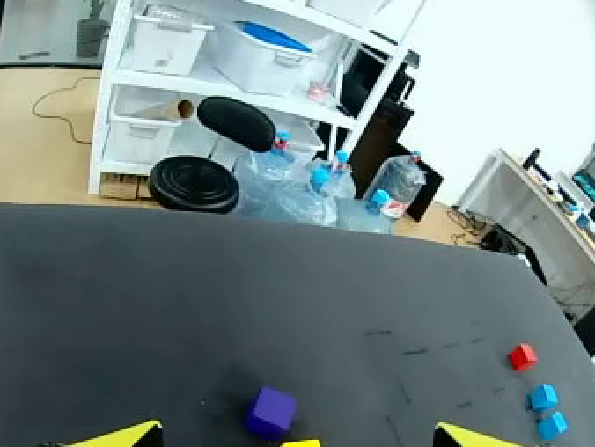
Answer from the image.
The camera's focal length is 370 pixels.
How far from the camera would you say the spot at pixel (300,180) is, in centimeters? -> 137.9cm
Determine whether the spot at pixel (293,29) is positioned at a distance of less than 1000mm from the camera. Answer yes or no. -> no
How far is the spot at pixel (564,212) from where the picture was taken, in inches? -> 82.1in
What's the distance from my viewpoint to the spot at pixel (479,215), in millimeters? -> 2874mm
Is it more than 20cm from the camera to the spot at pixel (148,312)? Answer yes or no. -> yes
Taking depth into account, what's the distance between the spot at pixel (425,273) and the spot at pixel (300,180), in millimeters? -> 876mm
